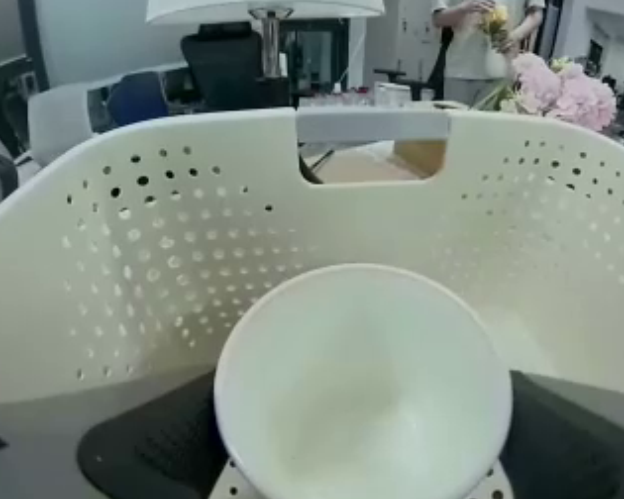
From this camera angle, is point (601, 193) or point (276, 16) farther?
point (276, 16)

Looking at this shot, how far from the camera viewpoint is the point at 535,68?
0.751 feet

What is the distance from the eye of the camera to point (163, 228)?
5.46 inches

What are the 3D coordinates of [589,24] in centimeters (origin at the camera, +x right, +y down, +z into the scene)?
(419.0, -353.5, 267.4)

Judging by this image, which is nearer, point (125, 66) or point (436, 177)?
point (436, 177)

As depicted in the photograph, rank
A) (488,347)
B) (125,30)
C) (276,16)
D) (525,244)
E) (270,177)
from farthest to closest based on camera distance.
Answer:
(125,30), (276,16), (525,244), (270,177), (488,347)

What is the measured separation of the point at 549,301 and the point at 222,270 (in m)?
0.197

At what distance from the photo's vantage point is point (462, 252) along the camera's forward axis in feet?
0.535

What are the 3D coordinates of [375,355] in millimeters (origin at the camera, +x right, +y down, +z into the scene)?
(18, 32, 86)

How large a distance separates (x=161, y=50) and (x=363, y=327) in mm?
2748

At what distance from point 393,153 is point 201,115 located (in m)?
0.378

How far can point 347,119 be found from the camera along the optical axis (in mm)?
121

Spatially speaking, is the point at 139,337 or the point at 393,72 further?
the point at 393,72

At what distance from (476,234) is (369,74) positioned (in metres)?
2.884

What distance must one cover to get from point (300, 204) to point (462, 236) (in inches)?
3.69

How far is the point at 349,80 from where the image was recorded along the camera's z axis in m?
2.746

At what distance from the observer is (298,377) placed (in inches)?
3.24

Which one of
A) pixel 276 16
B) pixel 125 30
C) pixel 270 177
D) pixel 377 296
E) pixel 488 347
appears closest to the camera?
pixel 488 347

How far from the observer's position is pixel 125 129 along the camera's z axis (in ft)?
0.383

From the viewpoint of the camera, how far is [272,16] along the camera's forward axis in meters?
0.240

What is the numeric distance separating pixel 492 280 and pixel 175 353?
0.660 ft

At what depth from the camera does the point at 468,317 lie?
8.1 centimetres

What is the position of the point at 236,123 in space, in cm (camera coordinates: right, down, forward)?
(-3.3, -5.2, 12.0)
